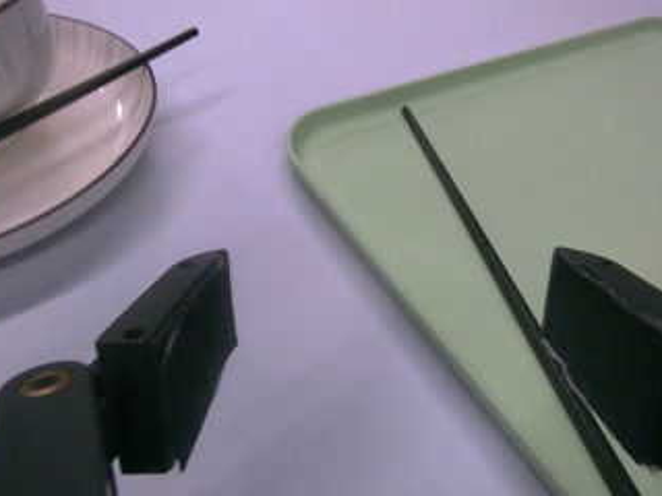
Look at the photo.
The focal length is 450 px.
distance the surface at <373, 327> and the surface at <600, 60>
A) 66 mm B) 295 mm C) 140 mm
B
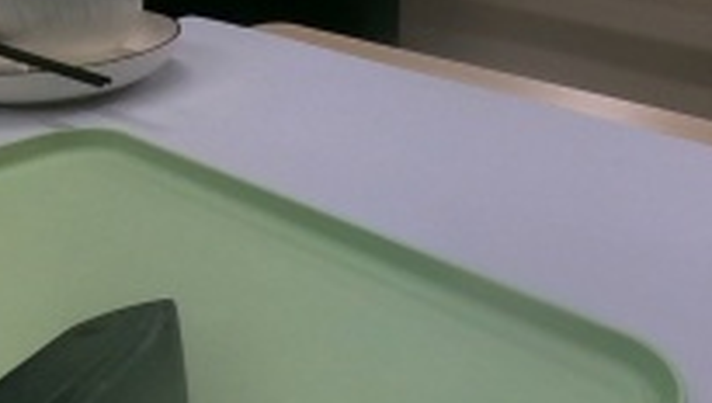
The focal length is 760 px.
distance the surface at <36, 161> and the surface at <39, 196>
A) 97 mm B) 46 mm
B
